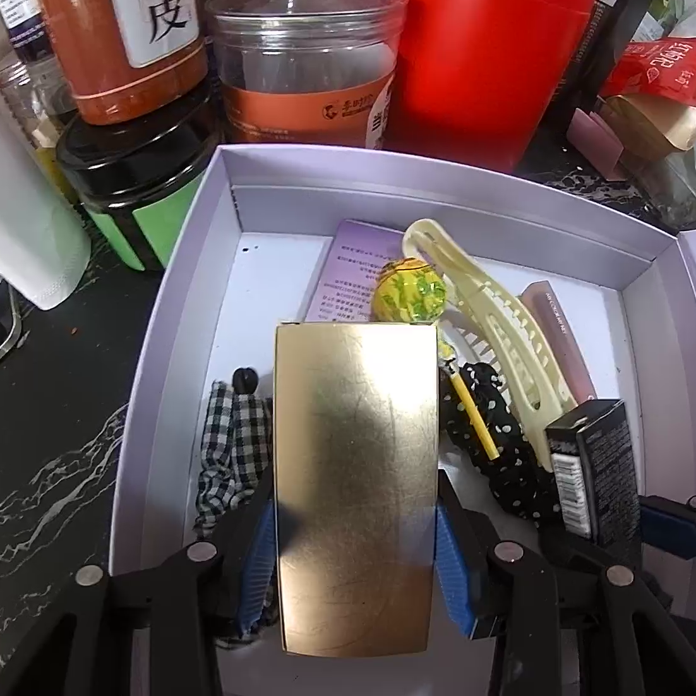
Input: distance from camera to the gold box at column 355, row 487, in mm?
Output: 100 millimetres.
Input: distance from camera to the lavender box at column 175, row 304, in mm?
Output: 117 millimetres.
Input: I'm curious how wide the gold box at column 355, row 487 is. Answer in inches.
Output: 1.7 inches.
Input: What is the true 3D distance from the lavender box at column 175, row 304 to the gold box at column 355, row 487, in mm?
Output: 81 millimetres.
